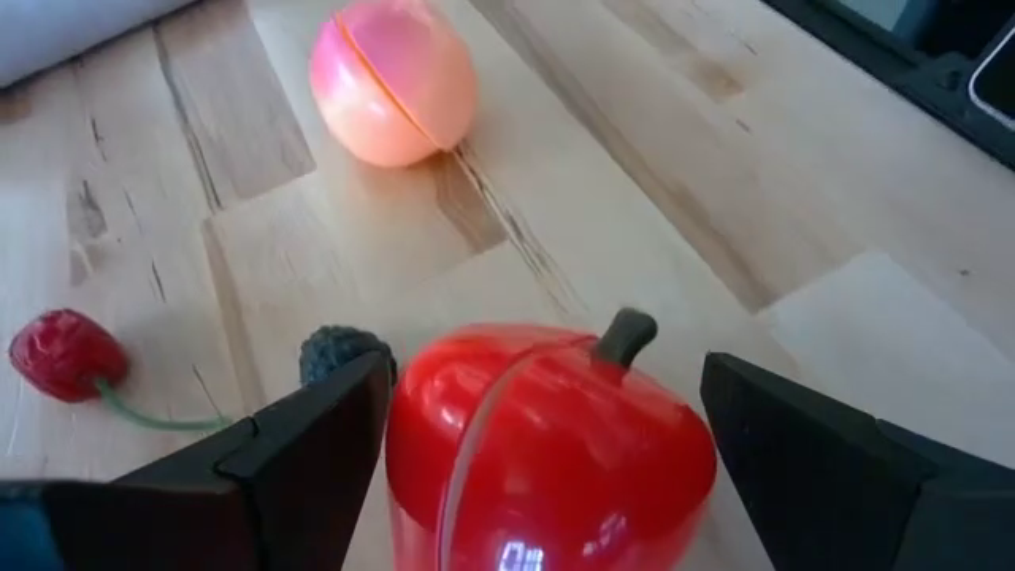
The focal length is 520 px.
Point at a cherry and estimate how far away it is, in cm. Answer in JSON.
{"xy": [56, 352], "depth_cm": 13.3}
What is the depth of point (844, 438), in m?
0.069
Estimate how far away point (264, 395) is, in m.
0.138
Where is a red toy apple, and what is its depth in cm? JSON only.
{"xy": [540, 444], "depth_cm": 7.6}
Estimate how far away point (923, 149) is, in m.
0.154
